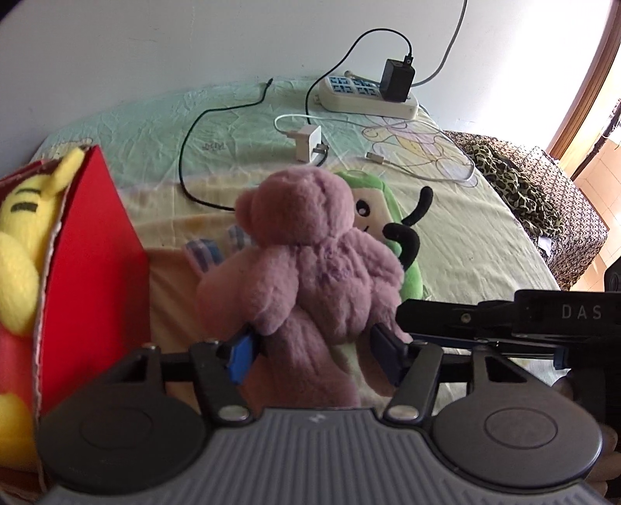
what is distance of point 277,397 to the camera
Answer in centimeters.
13.9 centimeters

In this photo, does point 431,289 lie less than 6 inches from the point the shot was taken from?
no

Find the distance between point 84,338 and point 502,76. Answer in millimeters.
980 millimeters

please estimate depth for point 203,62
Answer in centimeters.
40.9 centimeters

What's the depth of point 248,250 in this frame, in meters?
0.171 meters

